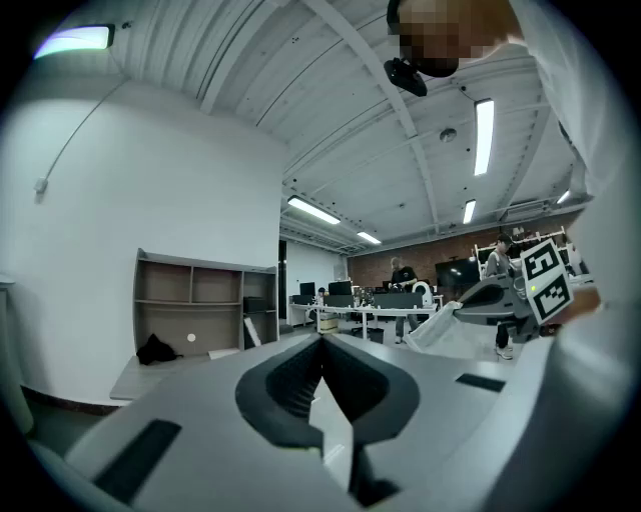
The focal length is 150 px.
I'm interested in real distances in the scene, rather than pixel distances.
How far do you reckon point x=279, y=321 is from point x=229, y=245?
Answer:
roughly 3.93 metres
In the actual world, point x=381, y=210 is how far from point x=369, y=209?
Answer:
roughly 0.32 metres
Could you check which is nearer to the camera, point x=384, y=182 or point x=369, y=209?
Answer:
point x=384, y=182
